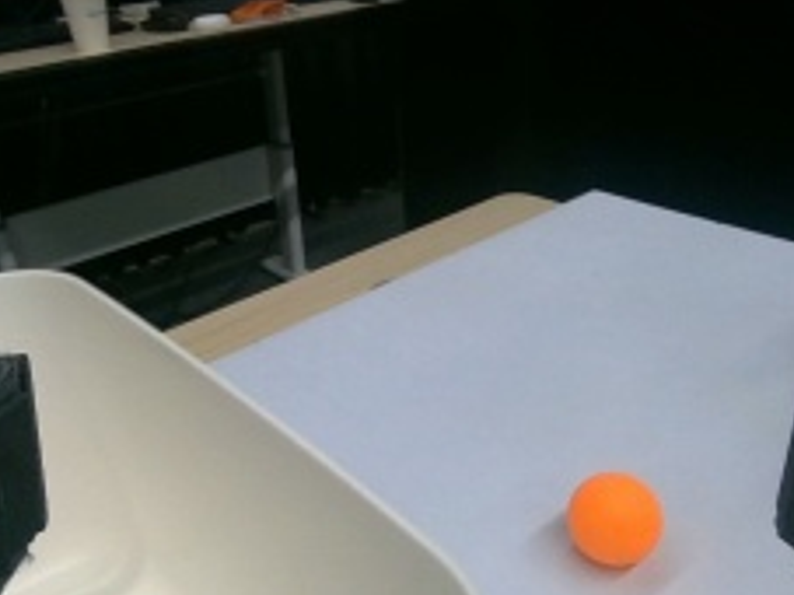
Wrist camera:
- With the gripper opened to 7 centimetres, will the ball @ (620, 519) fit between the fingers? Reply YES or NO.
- YES
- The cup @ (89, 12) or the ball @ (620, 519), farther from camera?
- the cup
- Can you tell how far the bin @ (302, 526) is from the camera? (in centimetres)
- about 20.8 centimetres
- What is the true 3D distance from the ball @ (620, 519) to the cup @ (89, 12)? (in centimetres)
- about 129.7 centimetres
